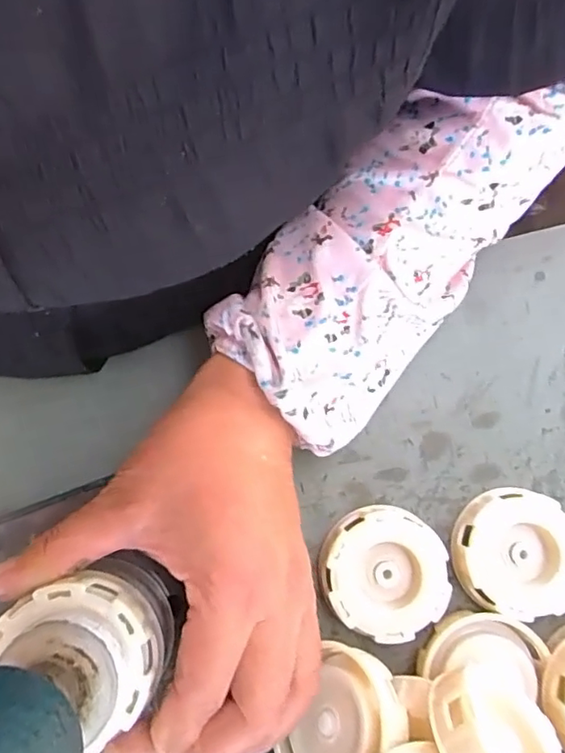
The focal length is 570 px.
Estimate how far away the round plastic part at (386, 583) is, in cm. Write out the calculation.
Edges: (385, 505), (385, 644)
Real span ≈ 6.9 cm
Apparent span = 644 - 505 = 139 px
Depth = focal length × real span / apparent span = 570 × 6.9 / 139 = 28.3 cm
